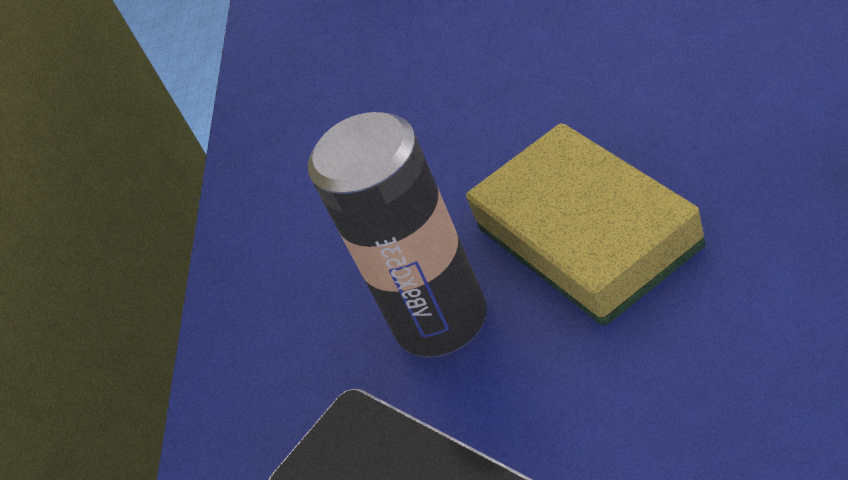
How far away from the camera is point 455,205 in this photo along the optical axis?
2.233ft

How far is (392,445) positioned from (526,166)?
178mm

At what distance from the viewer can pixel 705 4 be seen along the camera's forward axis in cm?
73.6

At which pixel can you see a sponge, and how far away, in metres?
(587, 222), 0.596 metres

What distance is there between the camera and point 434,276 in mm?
561

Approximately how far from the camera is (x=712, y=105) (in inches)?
26.39

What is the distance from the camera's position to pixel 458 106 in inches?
29.28

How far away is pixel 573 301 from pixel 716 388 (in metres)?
0.092

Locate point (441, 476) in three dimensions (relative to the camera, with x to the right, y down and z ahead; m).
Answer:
(0.008, 0.113, 0.543)

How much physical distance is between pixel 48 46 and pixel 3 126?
0.146m

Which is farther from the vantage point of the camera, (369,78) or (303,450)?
(369,78)

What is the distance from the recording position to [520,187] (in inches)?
24.81

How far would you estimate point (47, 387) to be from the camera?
3.152ft

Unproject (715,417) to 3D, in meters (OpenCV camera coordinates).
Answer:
(0.135, 0.082, 0.528)

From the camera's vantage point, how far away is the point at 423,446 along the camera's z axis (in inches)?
21.97

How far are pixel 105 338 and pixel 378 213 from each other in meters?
0.630

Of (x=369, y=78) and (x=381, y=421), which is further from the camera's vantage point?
(x=369, y=78)

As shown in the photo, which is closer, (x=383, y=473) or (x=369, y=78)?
(x=383, y=473)
